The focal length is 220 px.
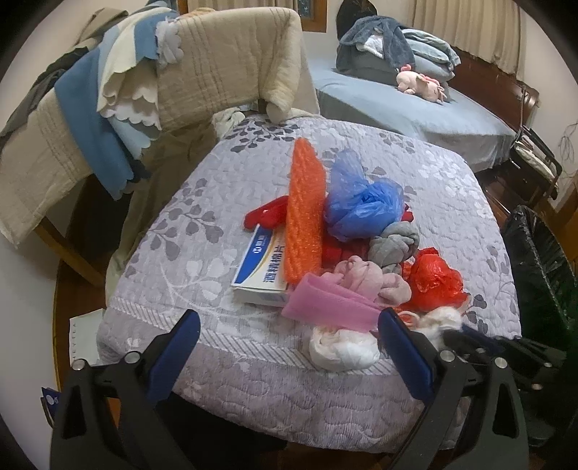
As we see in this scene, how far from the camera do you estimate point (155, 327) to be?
19.7 centimetres

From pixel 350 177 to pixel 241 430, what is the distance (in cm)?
27.6

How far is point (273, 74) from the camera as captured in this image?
1.286ft

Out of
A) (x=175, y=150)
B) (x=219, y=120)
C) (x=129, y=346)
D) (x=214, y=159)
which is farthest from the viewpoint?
(x=219, y=120)

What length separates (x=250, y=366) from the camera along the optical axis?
180 millimetres

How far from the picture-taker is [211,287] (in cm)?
22.8

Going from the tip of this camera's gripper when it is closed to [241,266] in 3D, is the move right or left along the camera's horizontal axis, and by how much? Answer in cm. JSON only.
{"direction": "left", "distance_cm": 4.4}

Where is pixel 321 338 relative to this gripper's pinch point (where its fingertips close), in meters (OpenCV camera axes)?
(0.025, 0.036, 0.028)

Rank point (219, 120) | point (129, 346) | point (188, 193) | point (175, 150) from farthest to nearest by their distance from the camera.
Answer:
point (219, 120), point (175, 150), point (188, 193), point (129, 346)

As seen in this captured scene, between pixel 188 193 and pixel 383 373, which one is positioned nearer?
pixel 383 373

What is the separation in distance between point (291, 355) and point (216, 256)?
140 millimetres

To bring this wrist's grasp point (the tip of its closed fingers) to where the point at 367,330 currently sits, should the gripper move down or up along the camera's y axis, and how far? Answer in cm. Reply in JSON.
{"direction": "down", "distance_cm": 3.2}

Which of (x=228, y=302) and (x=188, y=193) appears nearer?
(x=228, y=302)

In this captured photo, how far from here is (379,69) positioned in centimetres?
99.8

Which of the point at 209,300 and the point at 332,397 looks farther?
the point at 209,300

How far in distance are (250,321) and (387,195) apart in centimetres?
18.7

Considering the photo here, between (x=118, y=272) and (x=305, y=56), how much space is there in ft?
3.45

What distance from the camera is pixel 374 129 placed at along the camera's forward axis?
1.414 feet

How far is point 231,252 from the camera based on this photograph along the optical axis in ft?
0.83

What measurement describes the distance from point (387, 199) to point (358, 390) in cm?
18.9

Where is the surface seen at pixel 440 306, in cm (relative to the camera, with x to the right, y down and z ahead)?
(14.6, 5.7, 17.1)

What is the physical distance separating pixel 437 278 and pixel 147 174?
60.6 centimetres

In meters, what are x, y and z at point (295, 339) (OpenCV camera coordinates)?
(0.006, 0.088, 0.197)

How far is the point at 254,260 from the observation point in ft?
0.66

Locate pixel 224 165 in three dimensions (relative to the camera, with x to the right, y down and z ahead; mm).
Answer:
(-113, -142, 356)

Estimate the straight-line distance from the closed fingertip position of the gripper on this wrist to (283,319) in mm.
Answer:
85

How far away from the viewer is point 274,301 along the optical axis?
0.620 feet
